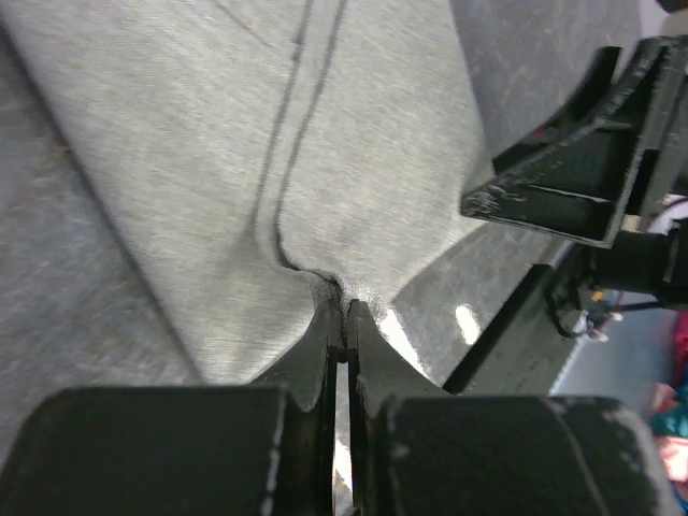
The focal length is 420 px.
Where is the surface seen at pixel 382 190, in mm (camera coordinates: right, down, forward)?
(18, -38, 235)

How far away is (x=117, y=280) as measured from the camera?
16.6 centimetres

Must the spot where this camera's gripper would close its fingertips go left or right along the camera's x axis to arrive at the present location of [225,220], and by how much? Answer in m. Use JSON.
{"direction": "left", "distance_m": 0.054}

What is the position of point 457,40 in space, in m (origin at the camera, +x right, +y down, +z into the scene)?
(0.066, -0.135, 0.257)

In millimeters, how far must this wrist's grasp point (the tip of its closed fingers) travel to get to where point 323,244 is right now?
72

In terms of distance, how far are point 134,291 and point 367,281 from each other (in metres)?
0.115

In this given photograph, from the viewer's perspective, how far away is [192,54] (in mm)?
177

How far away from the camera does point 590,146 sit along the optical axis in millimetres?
219

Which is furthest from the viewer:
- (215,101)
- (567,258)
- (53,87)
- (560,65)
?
(567,258)

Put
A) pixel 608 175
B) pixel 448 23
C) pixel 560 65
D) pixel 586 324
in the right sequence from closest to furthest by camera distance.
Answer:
pixel 608 175
pixel 448 23
pixel 560 65
pixel 586 324

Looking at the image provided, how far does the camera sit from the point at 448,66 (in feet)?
0.835

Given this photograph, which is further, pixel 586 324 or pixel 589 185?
pixel 586 324

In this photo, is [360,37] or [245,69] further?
[360,37]

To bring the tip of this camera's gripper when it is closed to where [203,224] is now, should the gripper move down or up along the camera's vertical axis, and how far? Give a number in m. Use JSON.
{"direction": "up", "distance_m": 0.034}

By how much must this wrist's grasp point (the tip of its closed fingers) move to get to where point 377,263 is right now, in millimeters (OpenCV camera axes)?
(17, -16, 85)

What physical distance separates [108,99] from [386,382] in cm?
15.1

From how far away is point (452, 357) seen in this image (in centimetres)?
31.5

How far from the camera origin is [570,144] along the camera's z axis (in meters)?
0.222

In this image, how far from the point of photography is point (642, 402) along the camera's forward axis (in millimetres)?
639

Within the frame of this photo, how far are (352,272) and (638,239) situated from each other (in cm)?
33.8

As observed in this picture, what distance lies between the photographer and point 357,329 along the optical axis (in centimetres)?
11.3

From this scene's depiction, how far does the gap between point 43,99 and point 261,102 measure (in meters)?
0.086

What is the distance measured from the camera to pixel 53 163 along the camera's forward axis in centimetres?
14.9

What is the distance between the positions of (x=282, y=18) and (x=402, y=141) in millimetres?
89

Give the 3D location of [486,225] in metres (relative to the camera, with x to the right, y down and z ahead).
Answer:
(0.107, -0.027, 0.331)

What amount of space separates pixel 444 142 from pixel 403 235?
6.4 centimetres

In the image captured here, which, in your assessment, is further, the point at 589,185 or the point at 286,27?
the point at 589,185
